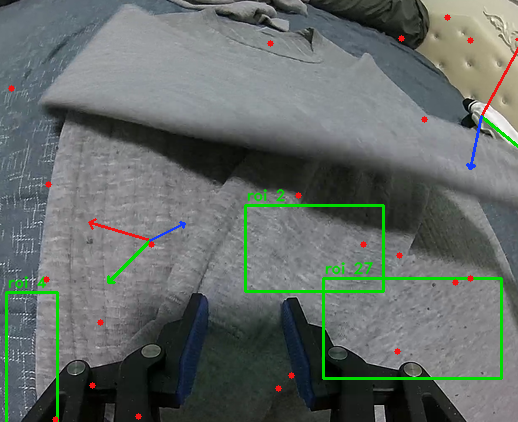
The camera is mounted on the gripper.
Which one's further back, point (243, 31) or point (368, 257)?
I'd go with point (243, 31).
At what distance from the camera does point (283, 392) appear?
Somewhere near 0.091 metres.
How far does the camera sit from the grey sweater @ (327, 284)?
Somewhere near 0.126 metres.
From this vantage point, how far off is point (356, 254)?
The camera is 0.142 metres from point (356, 254).
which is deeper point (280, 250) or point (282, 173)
point (282, 173)
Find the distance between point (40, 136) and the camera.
Estimated at 0.124 metres.
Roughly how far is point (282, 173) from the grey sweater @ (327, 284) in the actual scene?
Around 0.066 metres.
